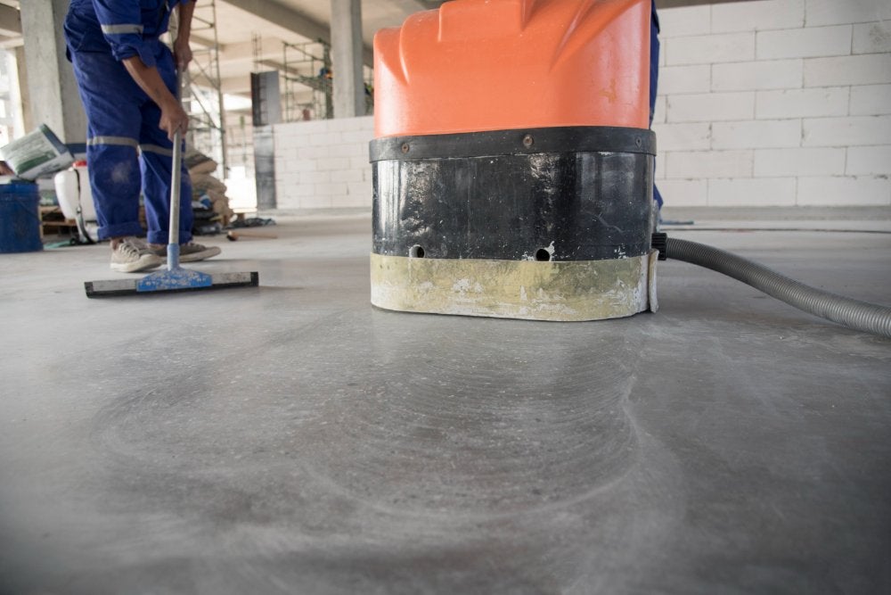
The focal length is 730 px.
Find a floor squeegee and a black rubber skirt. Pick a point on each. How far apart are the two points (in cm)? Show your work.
Floor squeegee: pixel (173, 264), depth ~ 235.0 cm
Black rubber skirt: pixel (515, 194), depth ~ 179.6 cm
Difference across the image ~ 106.5 cm
Depth difference = 235.0 - 179.6 = 55.4 cm
Distance = sqrt(difference across the image**2 + depth difference**2) = sqrt(106.5**2 + 55.4**2) = 120.0 cm
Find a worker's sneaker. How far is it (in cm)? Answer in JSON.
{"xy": [187, 252], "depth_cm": 310.6}
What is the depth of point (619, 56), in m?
1.760
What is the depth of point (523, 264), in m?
1.812
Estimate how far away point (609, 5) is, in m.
1.744
